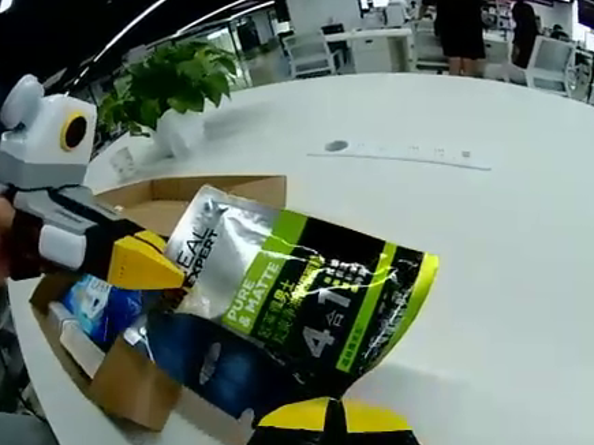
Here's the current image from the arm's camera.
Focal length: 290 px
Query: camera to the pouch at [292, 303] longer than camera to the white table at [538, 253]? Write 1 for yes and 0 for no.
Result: 0
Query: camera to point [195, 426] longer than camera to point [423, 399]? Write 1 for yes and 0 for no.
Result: 1
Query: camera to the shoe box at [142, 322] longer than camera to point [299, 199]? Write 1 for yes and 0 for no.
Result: 0
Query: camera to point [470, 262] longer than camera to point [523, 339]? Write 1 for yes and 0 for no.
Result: 1
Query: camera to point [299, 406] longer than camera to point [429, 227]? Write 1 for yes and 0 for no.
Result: 0
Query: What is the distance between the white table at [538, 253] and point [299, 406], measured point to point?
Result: Roughly 28.0 centimeters.
